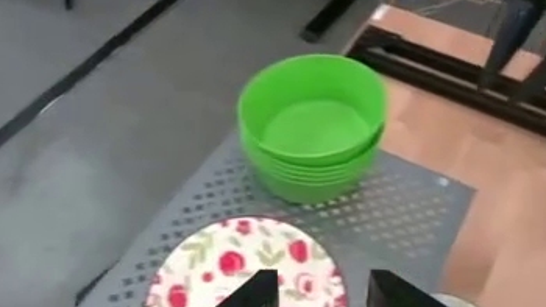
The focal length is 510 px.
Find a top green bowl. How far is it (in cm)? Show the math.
Pixel: (312, 105)
Endpoints: (237, 110), (384, 110)
Apparent size = 384 - 237 = 147 px
Actual size ≈ 12.4 cm
Distance from the camera = focal length × actual size / apparent size = 510 × 12.4 / 147 = 43.0 cm
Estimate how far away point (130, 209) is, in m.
1.648
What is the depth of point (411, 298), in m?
0.091
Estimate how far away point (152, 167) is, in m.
1.756
